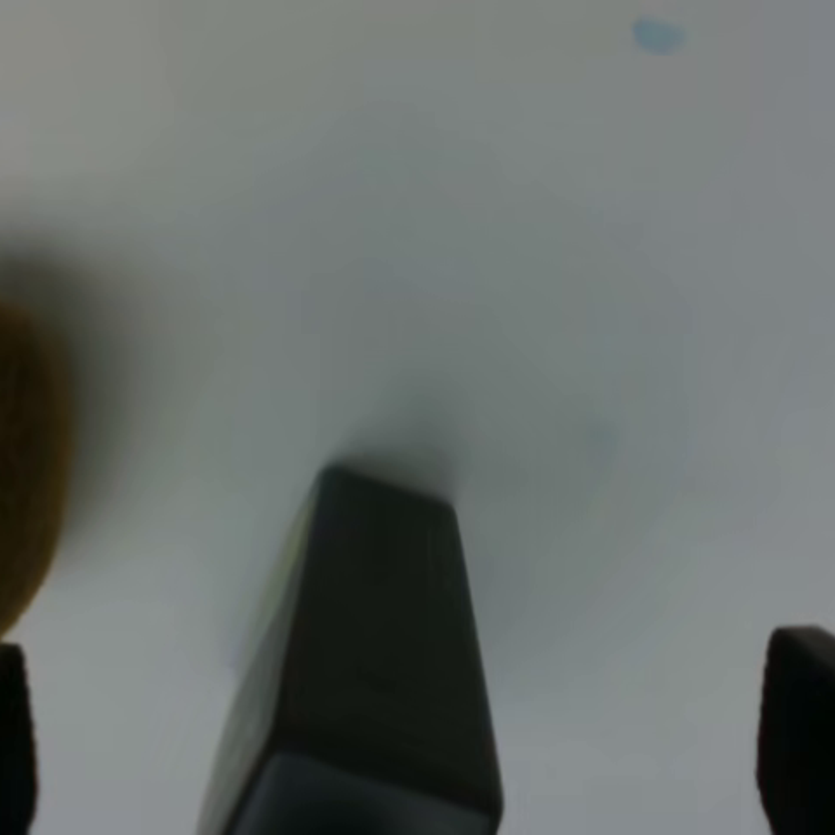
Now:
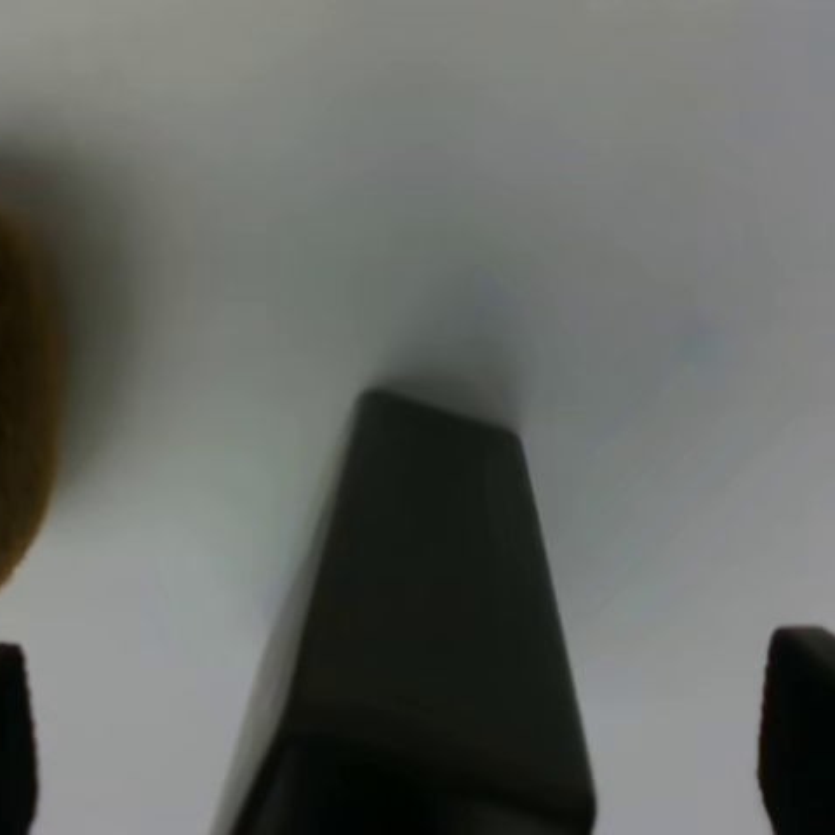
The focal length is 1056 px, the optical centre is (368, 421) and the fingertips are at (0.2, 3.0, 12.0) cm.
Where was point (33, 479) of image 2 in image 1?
[45, 537]
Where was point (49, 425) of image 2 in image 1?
[61, 493]
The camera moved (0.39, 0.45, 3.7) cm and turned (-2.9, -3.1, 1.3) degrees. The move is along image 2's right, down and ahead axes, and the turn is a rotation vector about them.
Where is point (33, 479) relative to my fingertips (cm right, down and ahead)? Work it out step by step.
Match in image 1: (45, 537)
Lens distortion: small
Without the rotation = (45, 537) rotated by (2.9, 3.1, -1.3) degrees = (110, 488)
Disparity in x = 110 − 33 = 77 px
Pixels from centre = 110 − 368 = -258 px
Depth = (focal length × move right − pixels from centre × move ahead) ÷ disparity = (1056 × 0.39 − (-258) × 3.7) ÷ 77 = (411.84 − (-954.6)) ÷ 77 = 1366.44 ÷ 77 = 17.7 cm
Right of the camera = (x − centre x) × depth ÷ focal length = (33 − 368) × 17.7 ÷ 1056 = -5.6 cm
Down from the camera = (y − centre y) × depth ÷ focal length = (479 − 421) × 17.7 ÷ 1056 = 1.0 cm
Offset = (right, down, depth) − fingertips = (-5.6, 1.0, 17.7) − (0.2, 3.0, 12.0) = (-5.8, -2.0, 5.7) cm
Between the fingers? no
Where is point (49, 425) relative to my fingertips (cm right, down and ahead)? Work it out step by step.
Match in image 1: (61, 493)
Lens distortion: small
Without the rotation = (61, 493) rotated by (2.9, 3.1, -1.3) degrees = (124, 445)
Disparity in x = 124 − 49 = 75 px
Pixels from centre = 124 − 368 = -244 px
Depth = (focal length × move right − pixels from centre × move ahead) ÷ disparity = (1056 × 0.39 − (-244) × 3.7) ÷ 75 = (411.84 − (-902.8)) ÷ 75 = 1314.64 ÷ 75 = 17.5 cm
Right of the camera = (x − centre x) × depth ÷ focal length = (49 − 368) × 17.5 ÷ 1056 = -5.3 cm
Down from the camera = (y − centre y) × depth ÷ focal length = (425 − 421) × 17.5 ÷ 1056 = 0.1 cm
Offset = (right, down, depth) − fingertips = (-5.3, 0.1, 17.5) − (0.2, 3.0, 12.0) = (-5.5, -2.9, 5.5) cm
Between the fingers? no
